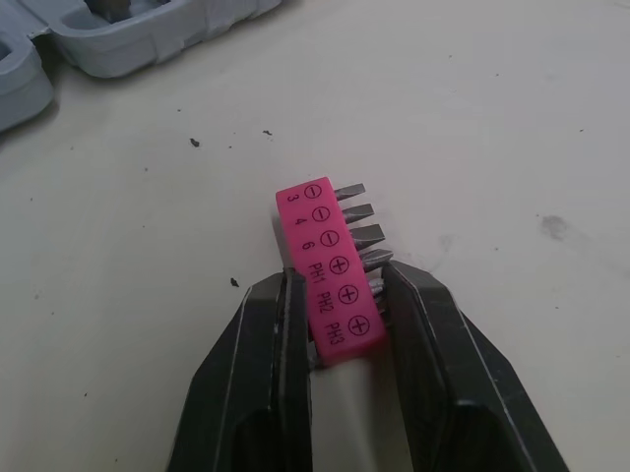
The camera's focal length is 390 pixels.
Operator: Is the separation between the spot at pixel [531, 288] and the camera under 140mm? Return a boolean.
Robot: true
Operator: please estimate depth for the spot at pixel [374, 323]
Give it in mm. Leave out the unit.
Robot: 87
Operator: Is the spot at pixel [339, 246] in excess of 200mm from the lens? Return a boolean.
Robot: false
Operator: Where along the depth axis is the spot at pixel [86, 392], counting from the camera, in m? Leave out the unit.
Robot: 0.090
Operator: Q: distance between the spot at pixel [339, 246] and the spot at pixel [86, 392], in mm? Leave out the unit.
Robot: 70
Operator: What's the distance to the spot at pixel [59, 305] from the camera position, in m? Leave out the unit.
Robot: 0.103
